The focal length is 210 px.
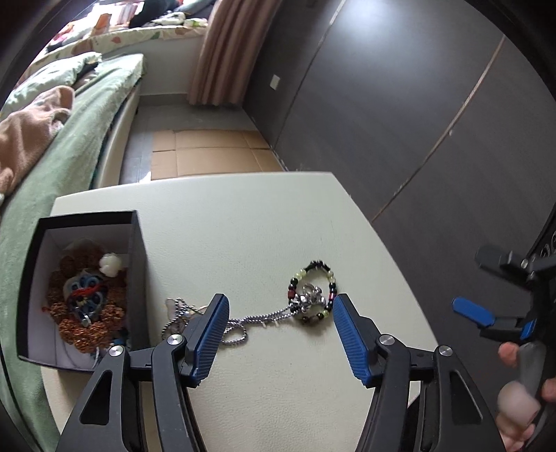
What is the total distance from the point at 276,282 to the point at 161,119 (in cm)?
140.6

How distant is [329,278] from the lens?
0.23 meters

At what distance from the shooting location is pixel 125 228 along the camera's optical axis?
0.14 metres

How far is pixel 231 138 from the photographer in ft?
3.71

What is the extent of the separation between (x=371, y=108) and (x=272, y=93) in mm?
748

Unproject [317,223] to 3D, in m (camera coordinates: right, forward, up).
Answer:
(0.048, 0.272, 0.024)

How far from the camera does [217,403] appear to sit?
0.405ft

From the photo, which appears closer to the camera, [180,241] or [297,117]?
[180,241]

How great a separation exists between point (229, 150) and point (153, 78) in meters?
0.89

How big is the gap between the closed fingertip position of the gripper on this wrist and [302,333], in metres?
0.07

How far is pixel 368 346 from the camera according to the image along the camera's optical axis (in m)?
0.07

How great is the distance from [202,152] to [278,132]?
434 mm

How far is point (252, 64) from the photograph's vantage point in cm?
111.0

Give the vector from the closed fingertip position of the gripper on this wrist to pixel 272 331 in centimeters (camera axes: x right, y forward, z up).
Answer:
(-0.6, 4.5, -4.3)

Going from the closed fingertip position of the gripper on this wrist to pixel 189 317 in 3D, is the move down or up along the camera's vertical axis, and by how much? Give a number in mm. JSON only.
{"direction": "down", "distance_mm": 26}

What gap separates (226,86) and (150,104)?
0.58 meters

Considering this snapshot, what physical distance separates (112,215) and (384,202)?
0.70 m

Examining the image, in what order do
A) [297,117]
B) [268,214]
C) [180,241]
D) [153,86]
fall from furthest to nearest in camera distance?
[153,86]
[297,117]
[268,214]
[180,241]

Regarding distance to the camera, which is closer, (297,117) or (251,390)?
(251,390)

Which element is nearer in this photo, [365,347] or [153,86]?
[365,347]

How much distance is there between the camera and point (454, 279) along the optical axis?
1.450 feet

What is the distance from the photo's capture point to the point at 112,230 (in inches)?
5.18

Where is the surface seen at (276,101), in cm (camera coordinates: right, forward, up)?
(-2.1, 105.3, 81.5)

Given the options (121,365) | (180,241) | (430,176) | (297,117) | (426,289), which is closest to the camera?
(121,365)

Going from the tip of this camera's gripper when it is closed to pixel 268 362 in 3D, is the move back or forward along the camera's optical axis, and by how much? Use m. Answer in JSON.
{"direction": "forward", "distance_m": 0.027}

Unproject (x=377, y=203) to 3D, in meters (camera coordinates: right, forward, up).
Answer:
(0.326, 0.653, 0.129)

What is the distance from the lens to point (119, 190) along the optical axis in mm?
197
